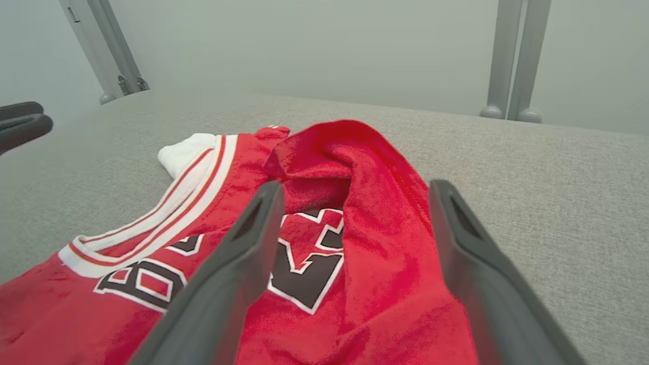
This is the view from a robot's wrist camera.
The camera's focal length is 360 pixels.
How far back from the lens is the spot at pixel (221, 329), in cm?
7.0 cm
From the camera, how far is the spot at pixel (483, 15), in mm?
571 mm
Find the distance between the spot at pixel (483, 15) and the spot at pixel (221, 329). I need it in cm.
65.0 cm
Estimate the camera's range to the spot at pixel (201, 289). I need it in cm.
7.5 cm
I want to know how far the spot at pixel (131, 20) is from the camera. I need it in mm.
962 mm
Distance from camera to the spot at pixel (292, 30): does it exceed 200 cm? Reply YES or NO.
NO
